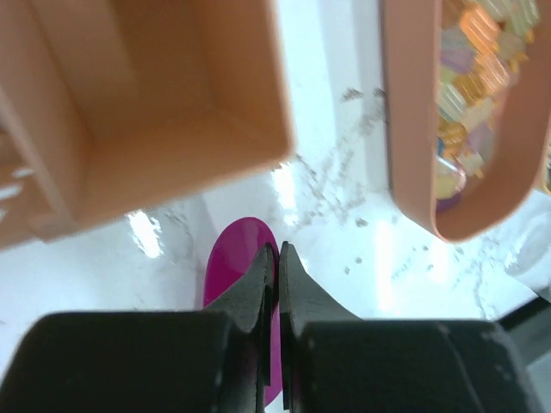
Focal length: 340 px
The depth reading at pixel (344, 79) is 194 mm.
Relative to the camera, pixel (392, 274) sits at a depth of 285 mm.
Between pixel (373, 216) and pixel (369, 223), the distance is 6 mm.
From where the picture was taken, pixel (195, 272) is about 207 mm away.
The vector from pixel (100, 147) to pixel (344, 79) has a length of 134 mm.
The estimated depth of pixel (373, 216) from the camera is 248 mm.
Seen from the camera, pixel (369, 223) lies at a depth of 250 mm.
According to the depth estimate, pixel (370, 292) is 284 mm from the camera.
